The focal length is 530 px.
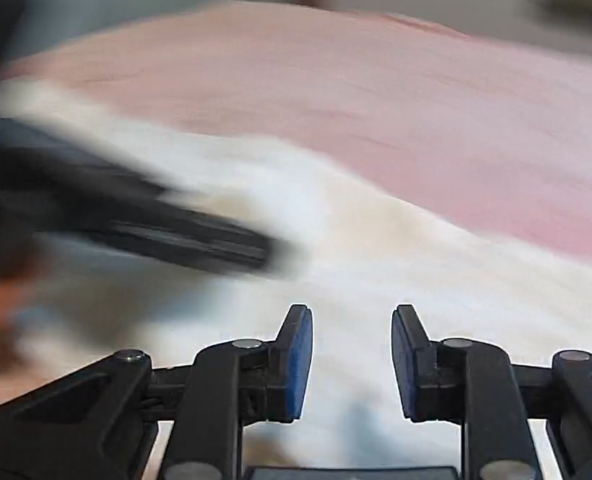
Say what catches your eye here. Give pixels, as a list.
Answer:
- pants (464,285)

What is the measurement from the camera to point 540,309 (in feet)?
0.786

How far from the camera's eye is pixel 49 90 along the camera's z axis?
54.5 centimetres

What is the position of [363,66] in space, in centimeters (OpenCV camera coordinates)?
(8.0, -21.3, 63.3)

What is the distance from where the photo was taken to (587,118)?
50.8 cm

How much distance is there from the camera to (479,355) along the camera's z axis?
92 mm

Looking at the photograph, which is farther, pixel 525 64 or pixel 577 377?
pixel 525 64

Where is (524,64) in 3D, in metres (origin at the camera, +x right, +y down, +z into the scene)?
(0.312, -0.241, 0.663)

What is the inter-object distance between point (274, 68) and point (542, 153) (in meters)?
0.330

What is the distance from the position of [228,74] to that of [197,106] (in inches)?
3.64

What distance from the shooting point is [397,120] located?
501 millimetres

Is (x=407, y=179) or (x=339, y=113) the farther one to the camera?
(x=339, y=113)

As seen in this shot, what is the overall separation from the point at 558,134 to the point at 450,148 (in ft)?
0.407

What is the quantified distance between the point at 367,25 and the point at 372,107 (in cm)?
32.6

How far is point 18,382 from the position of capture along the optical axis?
236mm

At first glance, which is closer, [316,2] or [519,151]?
[519,151]

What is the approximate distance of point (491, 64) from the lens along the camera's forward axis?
2.146 feet

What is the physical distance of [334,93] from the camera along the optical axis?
0.557m
